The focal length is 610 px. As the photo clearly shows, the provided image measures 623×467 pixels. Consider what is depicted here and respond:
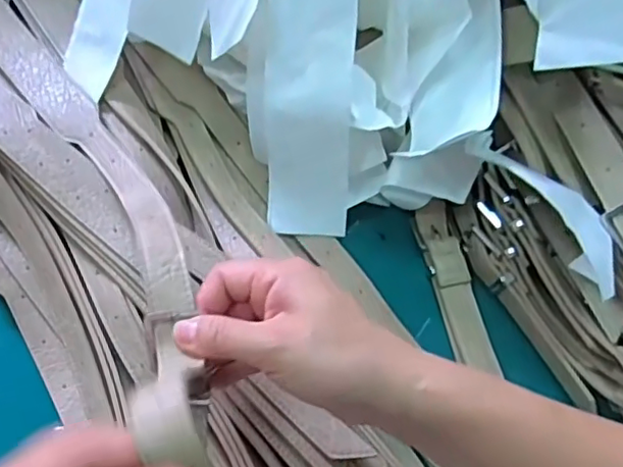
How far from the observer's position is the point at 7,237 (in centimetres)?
44.8

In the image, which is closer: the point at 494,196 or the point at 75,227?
the point at 75,227

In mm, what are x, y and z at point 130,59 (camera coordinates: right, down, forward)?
(-151, -142, 511)

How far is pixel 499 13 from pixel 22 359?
0.41 meters

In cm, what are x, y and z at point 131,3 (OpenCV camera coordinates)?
(-13.4, -16.6, 46.0)

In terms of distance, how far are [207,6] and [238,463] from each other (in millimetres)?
315

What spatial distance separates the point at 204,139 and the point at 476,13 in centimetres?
21.4

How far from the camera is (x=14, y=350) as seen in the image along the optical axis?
16.58 inches

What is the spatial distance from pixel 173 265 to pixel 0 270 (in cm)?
20.5

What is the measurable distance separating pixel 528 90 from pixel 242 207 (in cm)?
22.6

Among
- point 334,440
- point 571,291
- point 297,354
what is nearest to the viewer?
point 297,354

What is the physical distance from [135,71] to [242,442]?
31.5 centimetres

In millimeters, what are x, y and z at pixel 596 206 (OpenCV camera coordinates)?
(185, -14, 450)

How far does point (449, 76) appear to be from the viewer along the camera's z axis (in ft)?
1.54

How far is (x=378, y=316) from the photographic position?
47.2 centimetres

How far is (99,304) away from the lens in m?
0.41

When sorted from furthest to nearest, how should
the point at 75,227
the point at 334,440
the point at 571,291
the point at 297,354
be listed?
the point at 571,291 → the point at 75,227 → the point at 334,440 → the point at 297,354

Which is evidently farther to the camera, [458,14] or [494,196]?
[494,196]

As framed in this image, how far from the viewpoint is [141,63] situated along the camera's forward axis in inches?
20.17

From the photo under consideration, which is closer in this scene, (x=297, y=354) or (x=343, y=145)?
(x=297, y=354)

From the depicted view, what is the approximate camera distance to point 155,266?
1.029 ft

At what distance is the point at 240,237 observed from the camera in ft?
1.52

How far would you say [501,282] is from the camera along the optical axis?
18.71 inches
